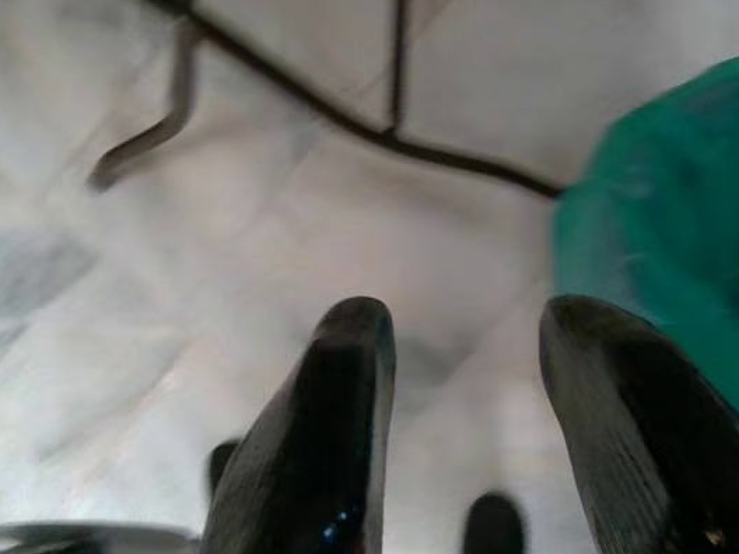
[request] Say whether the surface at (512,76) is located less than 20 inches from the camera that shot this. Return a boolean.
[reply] False
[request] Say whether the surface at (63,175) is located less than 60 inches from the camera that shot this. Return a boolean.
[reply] True
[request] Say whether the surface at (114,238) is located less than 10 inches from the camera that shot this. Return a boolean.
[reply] False
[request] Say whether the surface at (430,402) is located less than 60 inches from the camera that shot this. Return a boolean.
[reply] True
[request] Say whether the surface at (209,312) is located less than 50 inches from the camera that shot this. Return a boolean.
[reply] True
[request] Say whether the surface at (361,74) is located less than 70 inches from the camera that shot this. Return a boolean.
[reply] True
